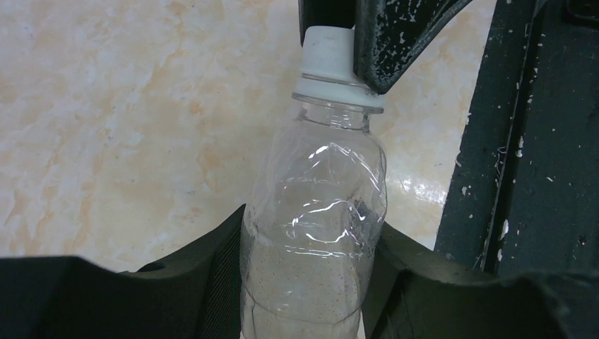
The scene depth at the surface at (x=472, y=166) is 0.24 m.
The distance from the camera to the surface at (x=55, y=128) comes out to 0.26 m.
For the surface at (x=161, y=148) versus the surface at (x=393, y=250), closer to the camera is the surface at (x=393, y=250).
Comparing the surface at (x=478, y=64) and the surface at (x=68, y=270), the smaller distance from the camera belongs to the surface at (x=68, y=270).
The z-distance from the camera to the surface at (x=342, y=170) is 0.09 m.
